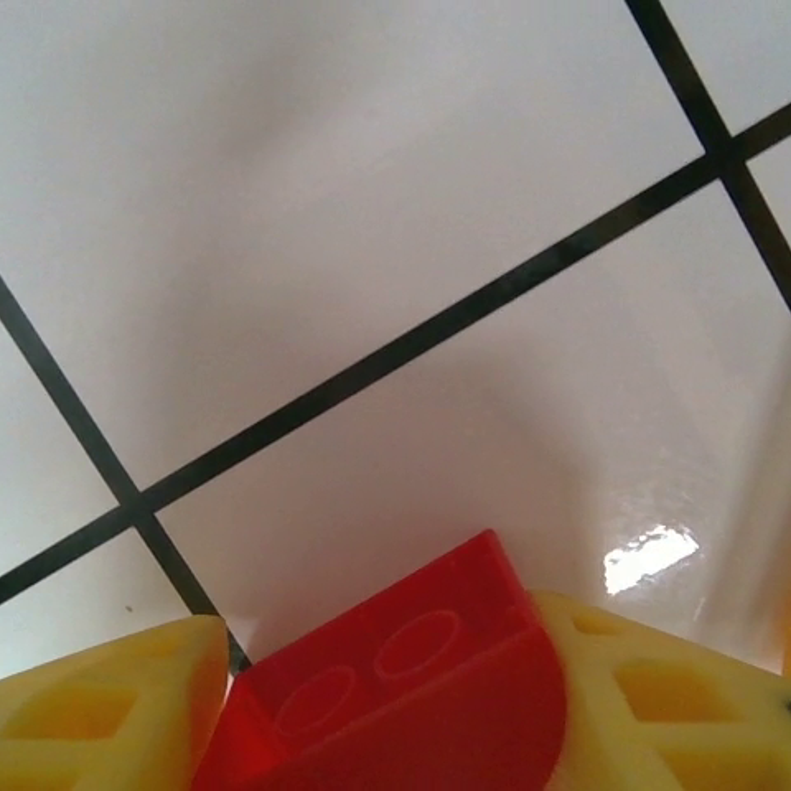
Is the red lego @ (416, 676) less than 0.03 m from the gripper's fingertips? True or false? true
